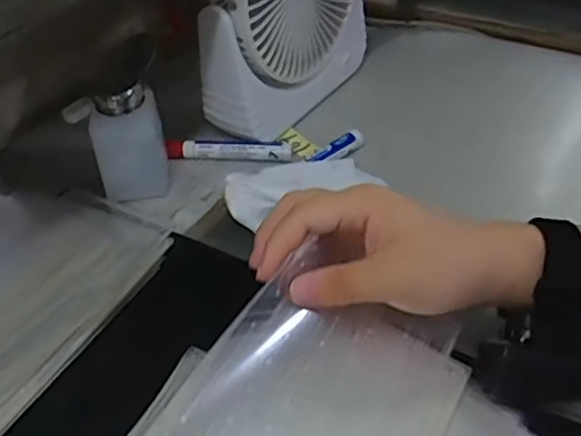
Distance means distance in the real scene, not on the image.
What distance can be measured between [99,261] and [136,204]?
0.258ft

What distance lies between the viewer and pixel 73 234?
0.485 meters

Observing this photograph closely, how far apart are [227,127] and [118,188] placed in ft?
0.389

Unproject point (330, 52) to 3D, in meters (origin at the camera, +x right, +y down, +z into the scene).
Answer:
(0.040, -0.164, 0.630)

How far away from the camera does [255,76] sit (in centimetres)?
55.6

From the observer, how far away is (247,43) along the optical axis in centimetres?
52.1

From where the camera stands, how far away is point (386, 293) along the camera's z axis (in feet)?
1.188

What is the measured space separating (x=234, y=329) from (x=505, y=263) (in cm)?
15.2

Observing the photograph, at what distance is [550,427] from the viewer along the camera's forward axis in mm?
369

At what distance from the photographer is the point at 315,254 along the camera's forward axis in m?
0.373

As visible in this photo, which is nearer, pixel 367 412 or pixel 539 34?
pixel 367 412

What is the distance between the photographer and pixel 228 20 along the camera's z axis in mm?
503

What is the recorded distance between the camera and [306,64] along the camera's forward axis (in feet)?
1.934

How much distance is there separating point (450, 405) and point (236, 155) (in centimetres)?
29.8

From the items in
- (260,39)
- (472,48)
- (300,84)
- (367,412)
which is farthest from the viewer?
(472,48)

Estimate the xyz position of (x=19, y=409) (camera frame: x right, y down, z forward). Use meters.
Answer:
(-0.164, 0.116, 0.388)

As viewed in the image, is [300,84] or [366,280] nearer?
[366,280]

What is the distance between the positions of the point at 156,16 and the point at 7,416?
0.502 metres

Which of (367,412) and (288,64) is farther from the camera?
(288,64)

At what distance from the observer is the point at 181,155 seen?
0.581 meters

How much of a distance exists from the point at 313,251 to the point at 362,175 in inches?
7.89

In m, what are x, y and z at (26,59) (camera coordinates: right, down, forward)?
(-0.276, -0.166, 0.645)

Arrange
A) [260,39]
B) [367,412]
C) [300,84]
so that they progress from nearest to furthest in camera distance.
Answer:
[367,412] < [260,39] < [300,84]
